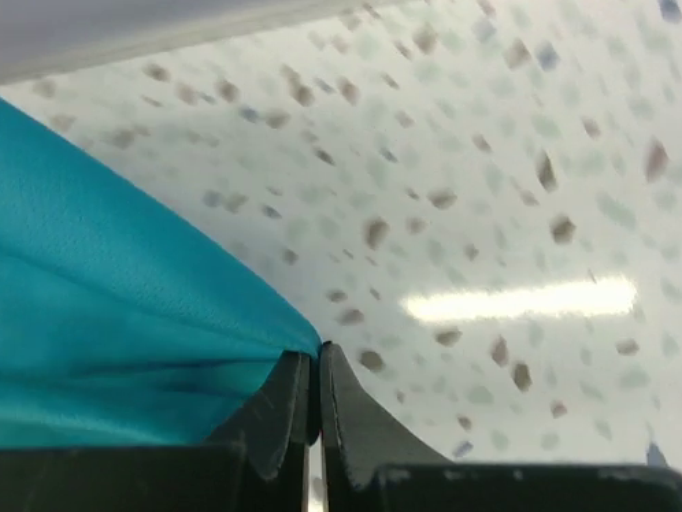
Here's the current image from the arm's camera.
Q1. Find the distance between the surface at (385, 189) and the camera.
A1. Approximately 0.445 metres.

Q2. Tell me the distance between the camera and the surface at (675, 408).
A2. Approximately 0.376 metres.

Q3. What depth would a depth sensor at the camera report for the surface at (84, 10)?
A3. Approximately 0.506 metres.

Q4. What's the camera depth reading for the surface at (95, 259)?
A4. Approximately 0.131 metres.

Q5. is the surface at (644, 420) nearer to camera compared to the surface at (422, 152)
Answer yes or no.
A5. Yes.

